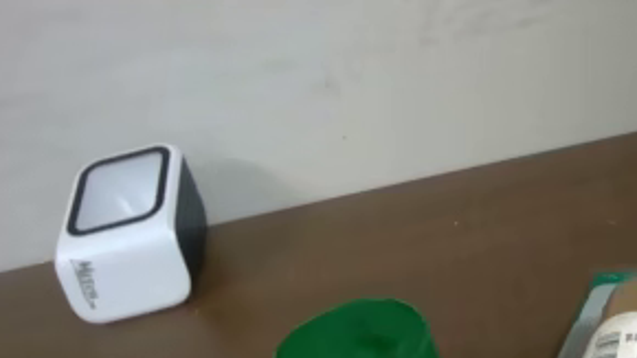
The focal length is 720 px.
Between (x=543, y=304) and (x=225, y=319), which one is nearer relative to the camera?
(x=543, y=304)

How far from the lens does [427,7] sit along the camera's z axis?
22.58 inches

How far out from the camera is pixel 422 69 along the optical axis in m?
0.595

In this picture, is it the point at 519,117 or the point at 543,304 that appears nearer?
the point at 543,304

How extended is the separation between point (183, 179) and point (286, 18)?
0.152 m

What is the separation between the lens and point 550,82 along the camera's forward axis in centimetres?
58.3

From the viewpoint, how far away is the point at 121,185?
23.30 inches

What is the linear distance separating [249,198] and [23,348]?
0.212m

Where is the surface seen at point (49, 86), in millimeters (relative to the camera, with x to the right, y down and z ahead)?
(-215, -74, 645)

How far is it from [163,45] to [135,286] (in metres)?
0.199

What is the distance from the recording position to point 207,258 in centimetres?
61.2

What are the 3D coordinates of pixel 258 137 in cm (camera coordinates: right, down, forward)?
(-4.8, -3.5, 63.8)

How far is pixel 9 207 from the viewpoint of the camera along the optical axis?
27.49 inches

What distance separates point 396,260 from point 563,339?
6.44 inches

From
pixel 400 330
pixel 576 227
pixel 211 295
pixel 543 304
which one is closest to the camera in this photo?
pixel 400 330

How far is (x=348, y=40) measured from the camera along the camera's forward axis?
0.594 m

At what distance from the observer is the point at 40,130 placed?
0.662 metres

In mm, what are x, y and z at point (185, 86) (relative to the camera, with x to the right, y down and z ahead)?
(-105, -75, 629)

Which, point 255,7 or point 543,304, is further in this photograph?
point 255,7

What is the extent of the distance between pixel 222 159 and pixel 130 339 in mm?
187

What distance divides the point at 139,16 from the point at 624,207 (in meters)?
0.404

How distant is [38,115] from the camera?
65.7 cm

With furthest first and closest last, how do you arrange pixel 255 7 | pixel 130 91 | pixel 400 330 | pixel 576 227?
pixel 130 91, pixel 255 7, pixel 576 227, pixel 400 330
